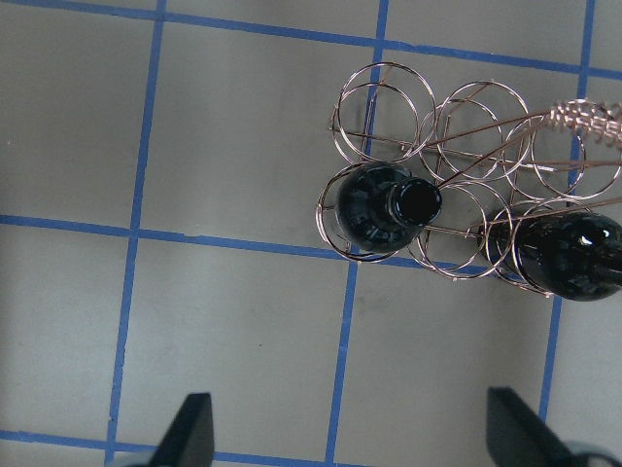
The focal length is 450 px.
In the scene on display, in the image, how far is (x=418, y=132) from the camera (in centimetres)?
48.7

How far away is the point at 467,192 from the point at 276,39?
0.270 meters

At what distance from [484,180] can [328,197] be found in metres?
0.171

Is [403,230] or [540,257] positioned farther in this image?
[540,257]

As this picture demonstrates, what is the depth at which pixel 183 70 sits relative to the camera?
491mm

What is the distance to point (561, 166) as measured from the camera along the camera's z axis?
51.1 cm

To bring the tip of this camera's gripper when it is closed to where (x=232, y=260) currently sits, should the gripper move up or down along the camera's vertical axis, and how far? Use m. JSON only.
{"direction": "up", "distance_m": 0.027}

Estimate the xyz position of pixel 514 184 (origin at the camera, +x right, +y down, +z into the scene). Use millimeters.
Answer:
(223, -52, 505)

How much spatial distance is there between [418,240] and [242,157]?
0.215 meters

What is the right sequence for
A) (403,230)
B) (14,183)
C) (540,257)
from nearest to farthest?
(403,230) < (540,257) < (14,183)

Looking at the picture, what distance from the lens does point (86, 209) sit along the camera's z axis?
19.31 inches

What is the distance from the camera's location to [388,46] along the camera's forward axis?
49.9 cm

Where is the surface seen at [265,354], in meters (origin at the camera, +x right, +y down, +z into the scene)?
(-0.057, 0.138, 0.501)

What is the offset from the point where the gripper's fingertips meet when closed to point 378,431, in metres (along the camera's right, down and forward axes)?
(0.059, 0.167, 0.348)

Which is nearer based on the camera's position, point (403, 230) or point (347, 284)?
point (403, 230)

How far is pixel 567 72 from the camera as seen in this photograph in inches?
19.97

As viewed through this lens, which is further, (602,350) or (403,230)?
(602,350)

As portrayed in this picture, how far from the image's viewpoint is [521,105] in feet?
1.607

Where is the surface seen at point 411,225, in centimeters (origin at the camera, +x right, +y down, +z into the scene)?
(5.3, -0.3, 24.9)

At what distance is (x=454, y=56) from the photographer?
0.502 metres

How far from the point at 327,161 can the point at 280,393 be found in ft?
0.865

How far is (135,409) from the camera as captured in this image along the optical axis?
497 millimetres

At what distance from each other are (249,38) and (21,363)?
43.6 cm

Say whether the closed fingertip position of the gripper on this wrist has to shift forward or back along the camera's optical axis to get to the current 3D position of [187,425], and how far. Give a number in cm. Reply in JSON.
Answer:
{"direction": "back", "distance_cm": 3.8}

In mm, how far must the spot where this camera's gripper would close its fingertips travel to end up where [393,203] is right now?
120

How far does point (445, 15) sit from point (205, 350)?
46.0 cm

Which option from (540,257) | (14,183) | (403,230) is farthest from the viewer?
(14,183)
